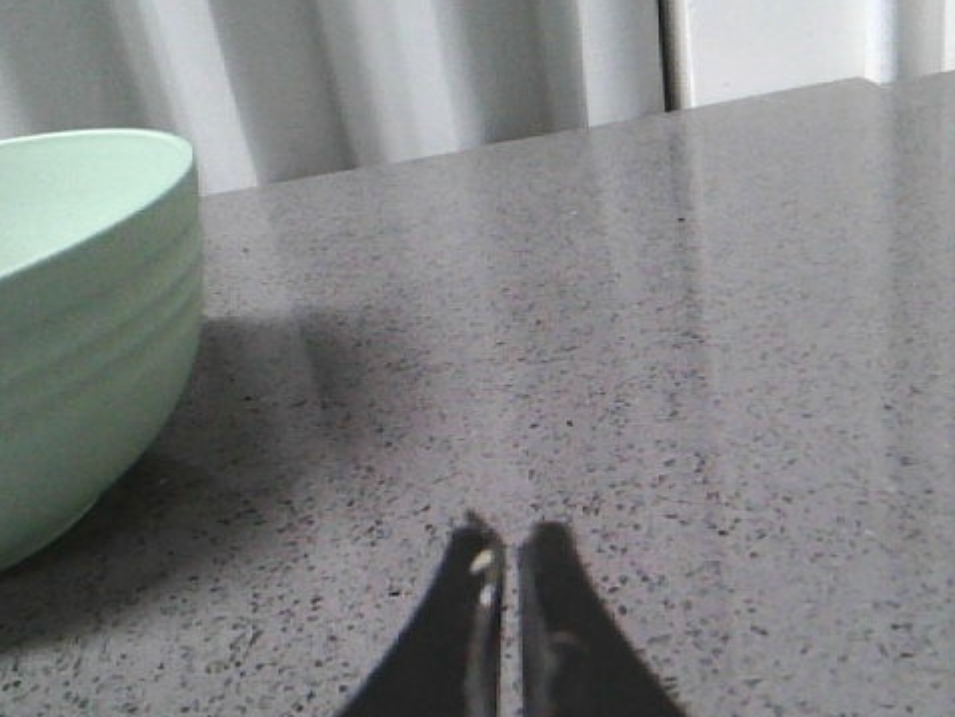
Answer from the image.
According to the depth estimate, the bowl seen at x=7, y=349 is 22cm from the camera.
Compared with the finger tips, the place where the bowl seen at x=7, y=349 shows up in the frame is higher.
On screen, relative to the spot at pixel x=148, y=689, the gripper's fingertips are higher.
